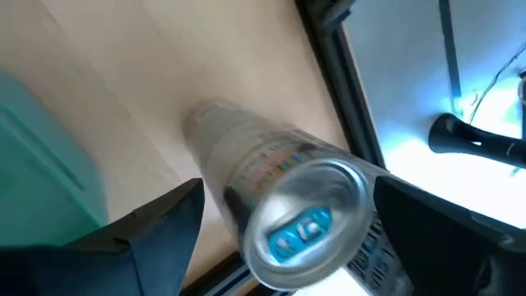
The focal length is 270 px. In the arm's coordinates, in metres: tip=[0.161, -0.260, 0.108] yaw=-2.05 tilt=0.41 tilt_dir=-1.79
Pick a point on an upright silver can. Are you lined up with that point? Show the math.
Upright silver can: pixel (246, 156)
Going straight down, the gripper lands at: (289, 192)
Error right in the image ≈ -0.017 m
Error up in the image ≈ 0.016 m
Image right, in the arm's axes = (cos(yaw), sin(yaw)) = (cos(-2.05), sin(-2.05)) = (-0.461, -0.887)
Image up, in the arm's axes = (-sin(yaw), cos(yaw)) = (0.887, -0.461)
Move = error right * image right + error up * image up = -0.017 * (-0.461, -0.887) + 0.016 * (0.887, -0.461) = (0.022, 0.008) m
New position = tip + move = (0.161, -0.260) + (0.022, 0.008) = (0.183, -0.252) m
Length of the move = sqrt(0.022^2 + 0.008^2) = 0.023 m
Lined up (within 0.02 m)? 0.023 >= 0.02, so no
